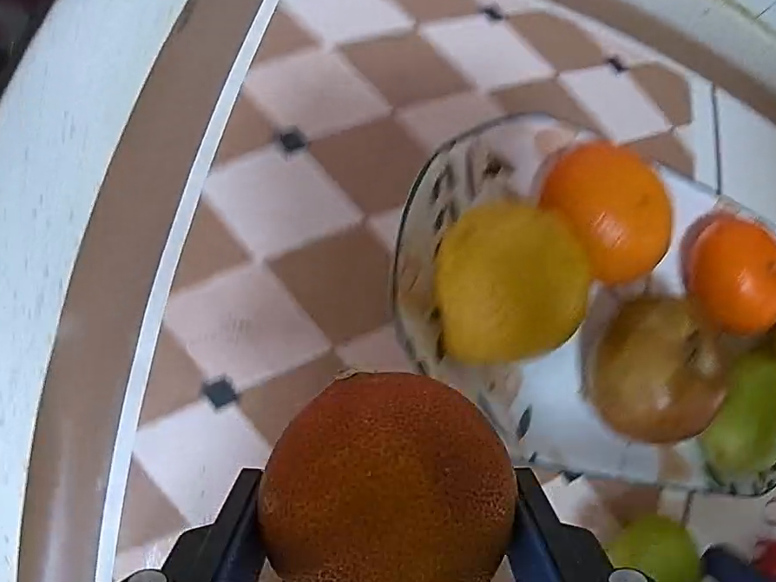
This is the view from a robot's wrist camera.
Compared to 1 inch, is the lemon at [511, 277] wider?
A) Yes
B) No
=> A)
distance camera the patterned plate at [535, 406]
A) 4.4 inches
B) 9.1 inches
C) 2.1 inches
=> B)
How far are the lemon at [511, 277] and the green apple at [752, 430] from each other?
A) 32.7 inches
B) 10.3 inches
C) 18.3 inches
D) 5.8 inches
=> D)
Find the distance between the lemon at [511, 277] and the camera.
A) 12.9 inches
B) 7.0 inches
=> B)
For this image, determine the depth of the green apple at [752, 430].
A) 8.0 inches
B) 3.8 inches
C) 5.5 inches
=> A)
